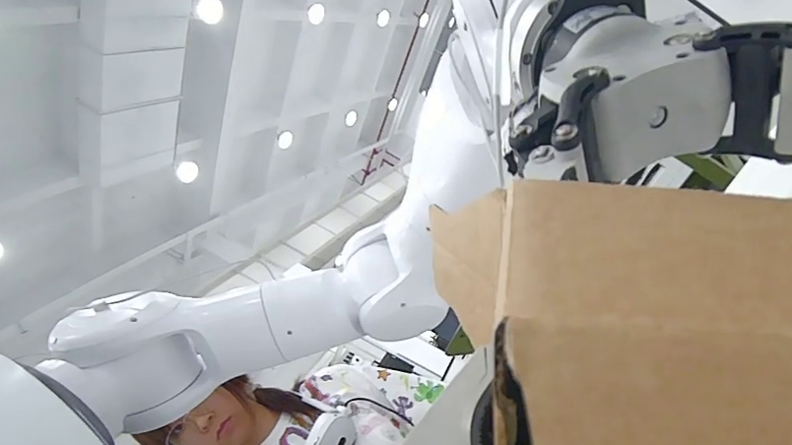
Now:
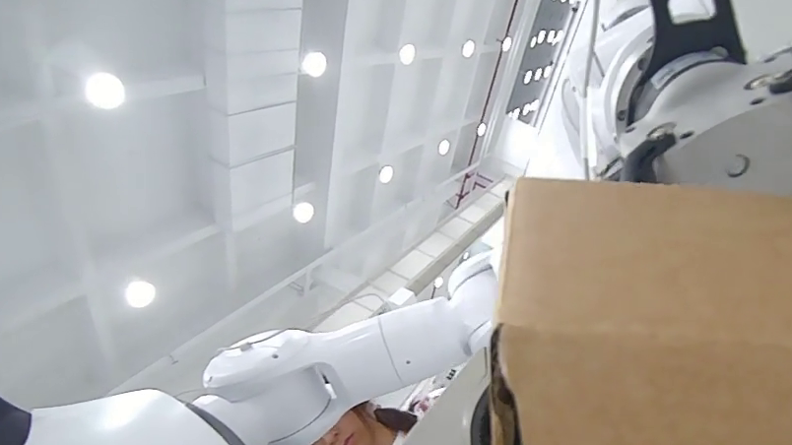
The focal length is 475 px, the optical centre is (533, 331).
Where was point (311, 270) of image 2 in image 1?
[193, 236]
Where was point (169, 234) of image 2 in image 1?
[23, 185]
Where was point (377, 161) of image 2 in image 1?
[276, 125]
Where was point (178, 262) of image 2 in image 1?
[32, 217]
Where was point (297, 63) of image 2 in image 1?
[190, 6]
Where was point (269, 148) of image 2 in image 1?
[150, 96]
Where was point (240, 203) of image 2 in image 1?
[111, 155]
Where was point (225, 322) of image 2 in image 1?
[86, 289]
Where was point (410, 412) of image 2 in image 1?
[294, 392]
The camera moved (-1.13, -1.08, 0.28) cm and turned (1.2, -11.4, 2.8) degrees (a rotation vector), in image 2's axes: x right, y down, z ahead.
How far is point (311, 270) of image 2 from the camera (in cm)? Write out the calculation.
Match in image 1: (193, 236)
Lens distortion: too large to triangulate
Estimated depth: about 516.6 cm
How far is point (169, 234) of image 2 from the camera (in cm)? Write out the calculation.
Match in image 1: (23, 185)
Lens distortion: too large to triangulate
Estimated depth: about 395.2 cm
